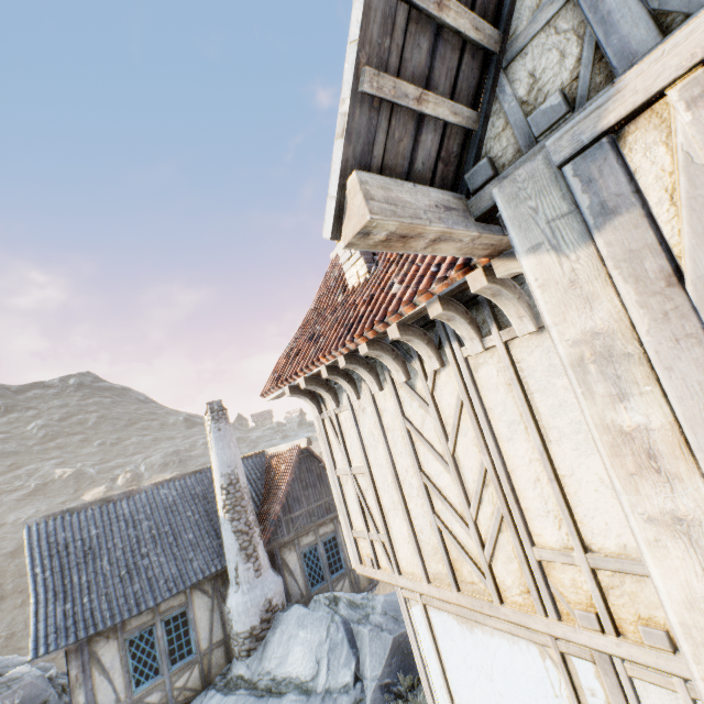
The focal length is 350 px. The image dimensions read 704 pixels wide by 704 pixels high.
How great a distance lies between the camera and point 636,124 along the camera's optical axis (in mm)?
1261

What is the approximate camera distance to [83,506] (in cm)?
1118

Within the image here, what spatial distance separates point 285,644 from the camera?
368 inches

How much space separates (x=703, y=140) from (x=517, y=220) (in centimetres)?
63

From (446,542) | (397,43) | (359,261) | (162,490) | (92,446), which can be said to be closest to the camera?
(397,43)

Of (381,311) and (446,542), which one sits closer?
(381,311)

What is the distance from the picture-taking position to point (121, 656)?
9.17 metres

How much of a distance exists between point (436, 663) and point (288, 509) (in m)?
8.06

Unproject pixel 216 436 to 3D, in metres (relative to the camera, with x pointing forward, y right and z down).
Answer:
(11.41, -4.40, 2.73)

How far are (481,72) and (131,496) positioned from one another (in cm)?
1449

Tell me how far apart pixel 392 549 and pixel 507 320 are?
332 cm

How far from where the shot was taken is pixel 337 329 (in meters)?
4.67

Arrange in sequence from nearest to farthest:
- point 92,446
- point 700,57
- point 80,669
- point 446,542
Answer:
point 700,57 → point 446,542 → point 80,669 → point 92,446

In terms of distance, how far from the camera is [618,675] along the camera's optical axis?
10.2 feet

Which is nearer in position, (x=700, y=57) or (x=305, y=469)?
(x=700, y=57)

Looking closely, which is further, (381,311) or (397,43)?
(381,311)

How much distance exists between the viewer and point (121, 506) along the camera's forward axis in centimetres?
1159

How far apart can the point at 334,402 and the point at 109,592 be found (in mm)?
9577

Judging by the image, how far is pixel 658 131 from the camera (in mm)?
1216

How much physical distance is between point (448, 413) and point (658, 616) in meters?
1.99

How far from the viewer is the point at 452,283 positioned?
9.02ft

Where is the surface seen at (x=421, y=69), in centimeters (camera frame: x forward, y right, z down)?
(161, 32, -129)

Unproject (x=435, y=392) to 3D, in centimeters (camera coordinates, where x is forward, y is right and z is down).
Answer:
(369, 87, 42)
